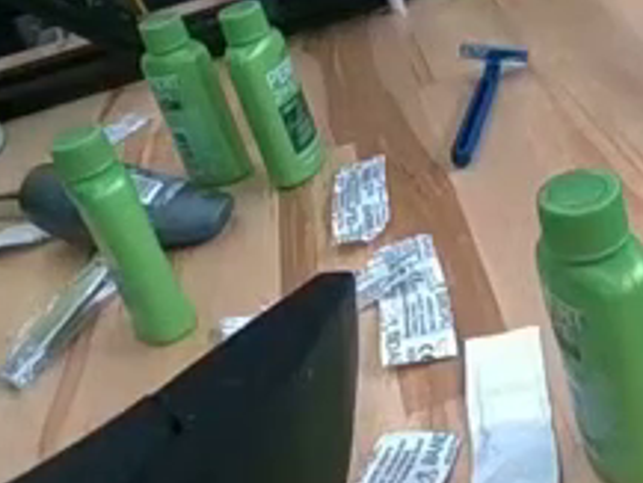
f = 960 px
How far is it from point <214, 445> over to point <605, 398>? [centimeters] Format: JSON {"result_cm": 21.6}
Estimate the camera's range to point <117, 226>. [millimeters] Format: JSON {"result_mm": 406}
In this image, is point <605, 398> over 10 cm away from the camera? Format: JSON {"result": true}
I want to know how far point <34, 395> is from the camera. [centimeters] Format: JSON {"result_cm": 43.6}
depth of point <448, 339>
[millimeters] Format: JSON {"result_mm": 370}
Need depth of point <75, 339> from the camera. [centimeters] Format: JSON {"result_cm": 46.5}
